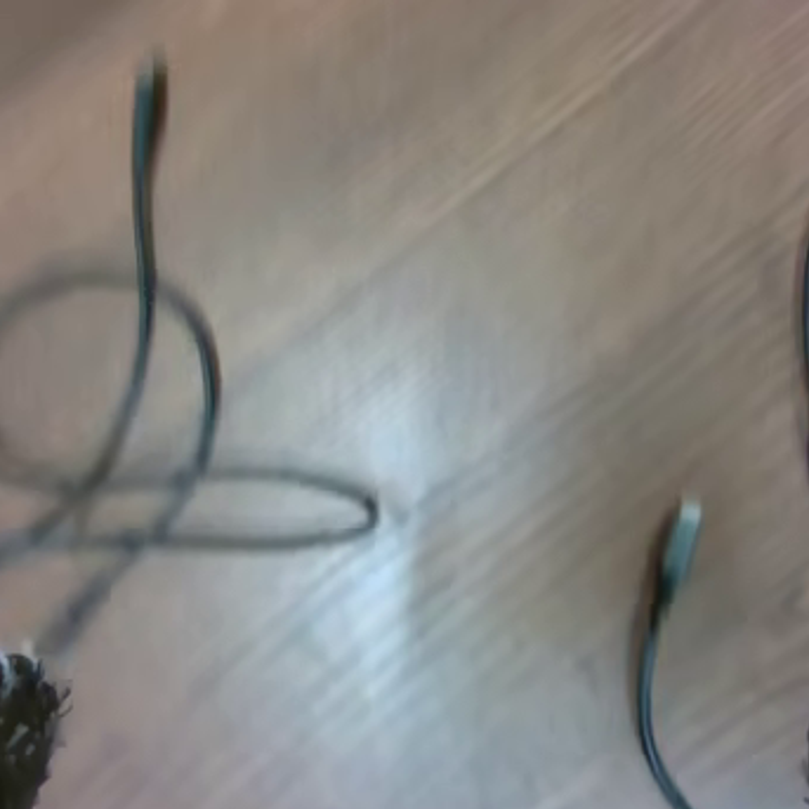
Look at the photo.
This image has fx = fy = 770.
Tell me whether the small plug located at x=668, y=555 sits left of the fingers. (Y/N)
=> N
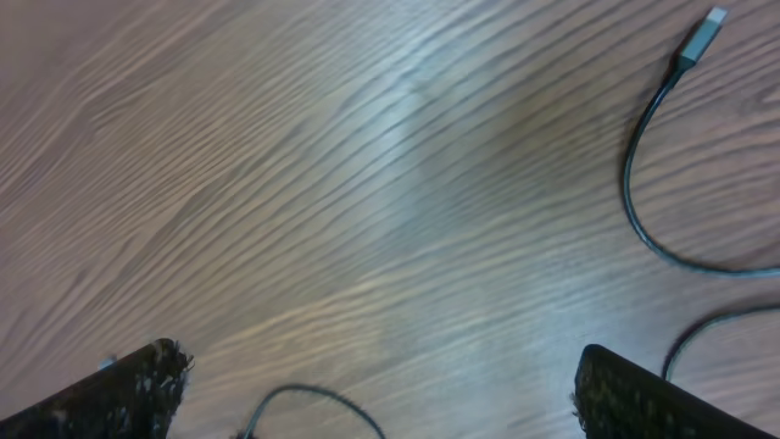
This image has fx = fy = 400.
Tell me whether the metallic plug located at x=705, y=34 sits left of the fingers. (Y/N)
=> N
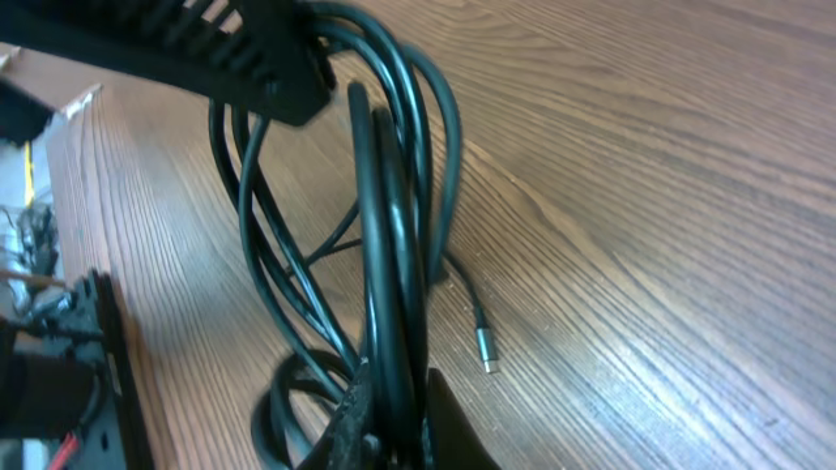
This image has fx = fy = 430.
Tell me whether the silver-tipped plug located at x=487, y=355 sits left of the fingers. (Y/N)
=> N
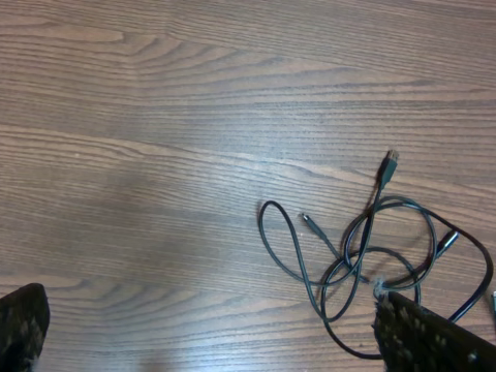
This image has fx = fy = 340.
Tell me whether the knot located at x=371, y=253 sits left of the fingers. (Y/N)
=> N
